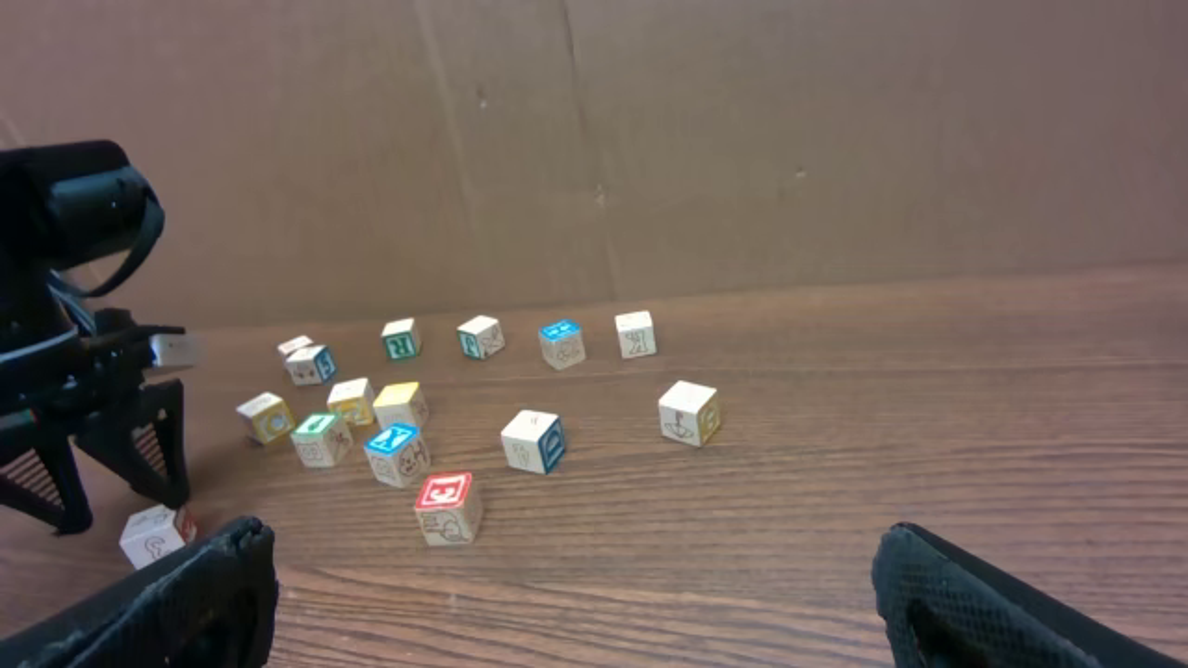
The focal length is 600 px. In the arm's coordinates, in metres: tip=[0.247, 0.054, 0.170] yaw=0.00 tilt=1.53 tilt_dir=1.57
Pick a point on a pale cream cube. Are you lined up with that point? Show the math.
Pale cream cube: pixel (633, 323)
Where the gripper would land if lowered straight down: below the picture
Error right in the picture ≈ 0.011 m
Error up in the picture ≈ 0.397 m
Picture right, in the arm's axes = (cos(yaw), sin(yaw)) = (cos(0.00), sin(0.00)) = (1.000, 0.000)
Picture up, in the arm's axes = (-sin(yaw), cos(yaw)) = (0.000, 1.000)
Move = error right · picture right + error up · picture up = 0.011 · (1.000, 0.000) + 0.397 · (0.000, 1.000) = (0.011, 0.397) m
Target = tip + move = (0.247, 0.054) + (0.011, 0.397) = (0.258, 0.451) m
Distance to move = √(0.011² + 0.397²) = 0.397 m
Lined up (within 0.02 m)? 0.397 ≥ 0.02, so no
